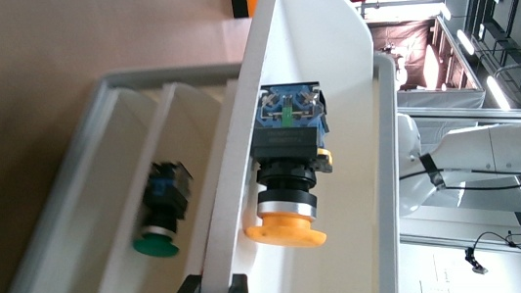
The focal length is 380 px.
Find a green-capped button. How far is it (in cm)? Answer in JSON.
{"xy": [160, 212], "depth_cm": 32.8}
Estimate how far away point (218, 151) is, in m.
0.318
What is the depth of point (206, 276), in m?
0.150
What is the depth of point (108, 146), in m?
0.375
